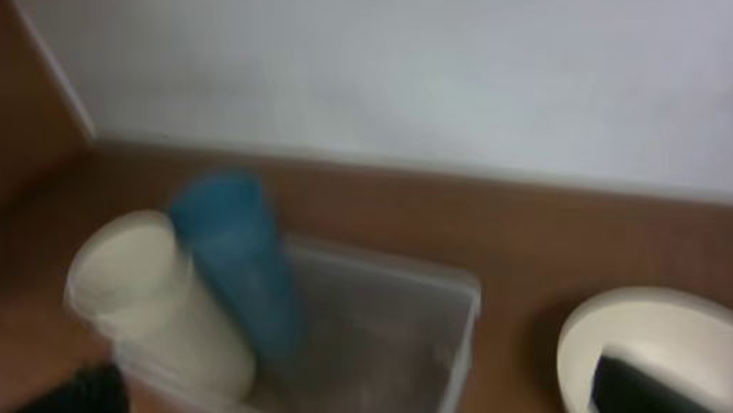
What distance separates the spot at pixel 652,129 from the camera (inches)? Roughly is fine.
about 22 in
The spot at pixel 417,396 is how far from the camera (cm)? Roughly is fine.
about 45 cm
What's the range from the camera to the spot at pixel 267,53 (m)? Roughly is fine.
about 0.72 m
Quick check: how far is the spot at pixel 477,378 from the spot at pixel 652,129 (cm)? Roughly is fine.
about 37 cm
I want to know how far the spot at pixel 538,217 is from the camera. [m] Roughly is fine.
about 0.63 m
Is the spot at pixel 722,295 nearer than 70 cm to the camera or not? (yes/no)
yes
